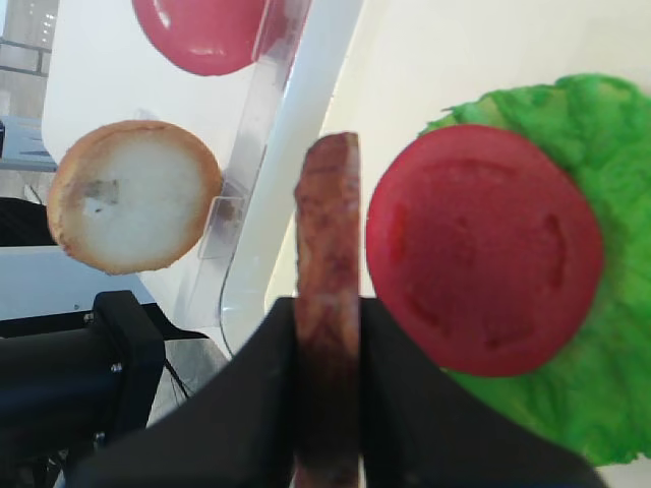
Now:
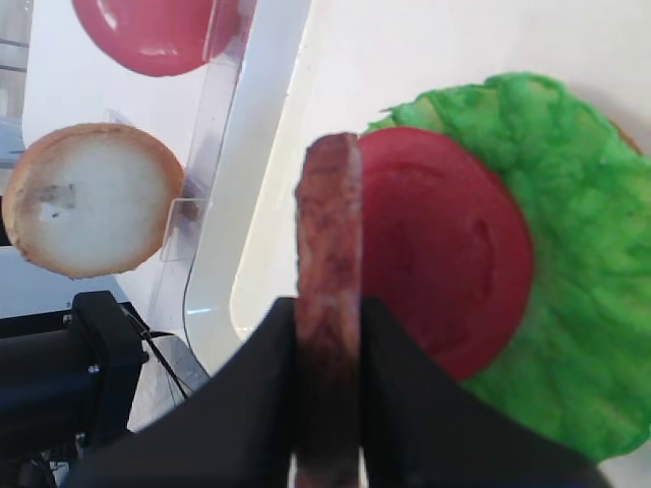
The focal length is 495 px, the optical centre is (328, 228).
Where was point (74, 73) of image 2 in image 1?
[102, 75]
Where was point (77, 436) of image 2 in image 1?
[97, 436]
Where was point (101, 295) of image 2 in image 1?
[123, 295]
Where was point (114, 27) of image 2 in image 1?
[167, 26]
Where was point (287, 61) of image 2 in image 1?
[333, 64]
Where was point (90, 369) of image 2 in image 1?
[112, 368]
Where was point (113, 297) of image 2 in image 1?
[135, 297]
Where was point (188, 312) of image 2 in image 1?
[224, 309]
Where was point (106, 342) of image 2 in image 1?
[129, 340]
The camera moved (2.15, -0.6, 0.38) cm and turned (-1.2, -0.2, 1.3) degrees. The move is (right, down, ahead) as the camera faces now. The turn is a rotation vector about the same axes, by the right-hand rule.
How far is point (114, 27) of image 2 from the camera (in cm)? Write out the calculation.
Same point in image 1: (167, 26)
Lens distortion: small
Corrected for the turn = (167, 26) rotated by (1.2, 0.2, -1.3) degrees = (163, 18)
Parallax in x = 163 - 114 = 49 px
Pixels from centre = 163 - 328 = -165 px
Depth = (focal length * move right - pixels from centre * move ahead) / parallax = (495 * 2.15 - (-165) * 0.38) / 49 = (1064.25 - (-62.7)) / 49 = 1126.95 / 49 = 23.0 cm
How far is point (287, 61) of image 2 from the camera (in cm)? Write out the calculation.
Same point in image 1: (333, 64)
Lens distortion: small
Corrected for the turn = (333, 64) rotated by (1.2, 0.2, -1.3) degrees = (331, 52)
Parallax in x = 331 - 287 = 44 px
Pixels from centre = 331 - 328 = 3 px
Depth = (focal length * move right - pixels from centre * move ahead) / parallax = (495 * 2.15 - 3 * 0.38) / 44 = (1064.25 - 1.14) / 44 = 1063.11 / 44 = 24.2 cm
